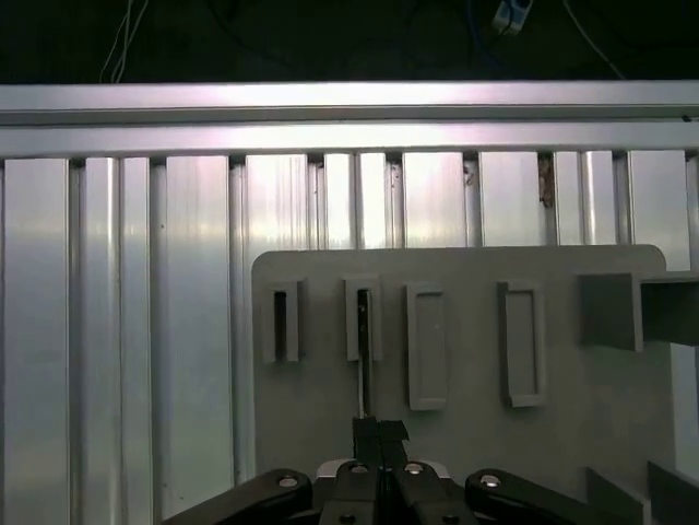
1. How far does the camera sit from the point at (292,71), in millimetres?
approx. 1048 mm
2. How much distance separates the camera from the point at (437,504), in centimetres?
approx. 9.5 cm
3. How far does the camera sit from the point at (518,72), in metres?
approx. 1.068 m
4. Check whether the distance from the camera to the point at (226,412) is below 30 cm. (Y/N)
Y
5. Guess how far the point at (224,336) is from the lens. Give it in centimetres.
approx. 21.5 cm
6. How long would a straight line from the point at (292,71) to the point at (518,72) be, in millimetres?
approx. 560 mm
